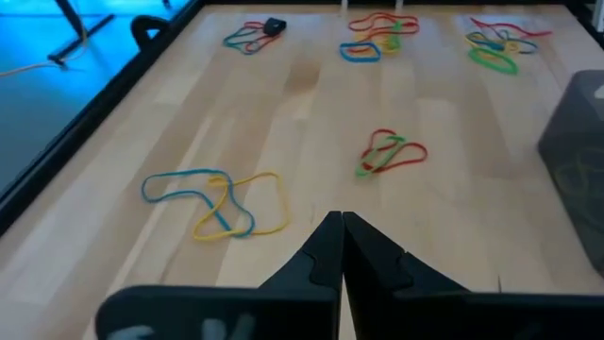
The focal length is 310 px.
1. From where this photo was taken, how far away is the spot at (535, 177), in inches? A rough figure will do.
13
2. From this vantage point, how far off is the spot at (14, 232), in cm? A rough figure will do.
31
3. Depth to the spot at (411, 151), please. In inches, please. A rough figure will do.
14
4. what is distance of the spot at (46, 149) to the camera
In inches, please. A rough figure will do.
14
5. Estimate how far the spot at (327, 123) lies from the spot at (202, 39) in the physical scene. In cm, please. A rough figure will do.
34
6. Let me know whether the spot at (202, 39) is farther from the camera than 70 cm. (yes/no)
no
